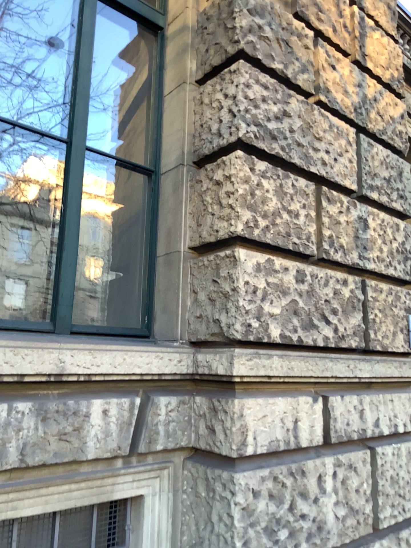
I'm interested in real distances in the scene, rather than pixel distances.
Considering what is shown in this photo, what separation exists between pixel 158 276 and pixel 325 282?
3.16ft

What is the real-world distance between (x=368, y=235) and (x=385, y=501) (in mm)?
1625

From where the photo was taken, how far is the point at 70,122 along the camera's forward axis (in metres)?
2.39

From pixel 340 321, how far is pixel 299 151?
1.01m

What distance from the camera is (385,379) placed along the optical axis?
9.20ft

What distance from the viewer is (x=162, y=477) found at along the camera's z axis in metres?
2.14

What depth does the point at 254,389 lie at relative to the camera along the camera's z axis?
2291 mm

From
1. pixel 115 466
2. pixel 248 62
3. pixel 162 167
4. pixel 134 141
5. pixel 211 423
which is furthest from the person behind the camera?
pixel 134 141

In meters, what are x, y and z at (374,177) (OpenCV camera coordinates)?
(1.18, -0.63, 3.15)

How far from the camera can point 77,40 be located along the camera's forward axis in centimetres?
251

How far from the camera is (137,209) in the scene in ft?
11.2

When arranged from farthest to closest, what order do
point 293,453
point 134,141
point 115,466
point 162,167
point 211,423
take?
point 134,141
point 162,167
point 293,453
point 211,423
point 115,466

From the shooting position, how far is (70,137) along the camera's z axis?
93.0 inches

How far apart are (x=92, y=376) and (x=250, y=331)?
0.77 meters

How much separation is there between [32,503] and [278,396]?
1228 mm

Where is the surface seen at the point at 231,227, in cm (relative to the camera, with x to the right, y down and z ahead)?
(13, -21, 226)

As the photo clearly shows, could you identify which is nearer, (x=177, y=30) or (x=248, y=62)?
(x=248, y=62)

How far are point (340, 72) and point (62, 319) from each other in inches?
95.8

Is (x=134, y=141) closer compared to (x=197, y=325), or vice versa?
(x=197, y=325)

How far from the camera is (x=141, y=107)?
11.9 feet

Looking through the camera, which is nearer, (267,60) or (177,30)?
(267,60)

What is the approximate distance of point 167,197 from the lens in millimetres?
2605

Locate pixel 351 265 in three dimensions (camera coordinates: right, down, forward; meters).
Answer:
(0.91, -0.02, 2.82)
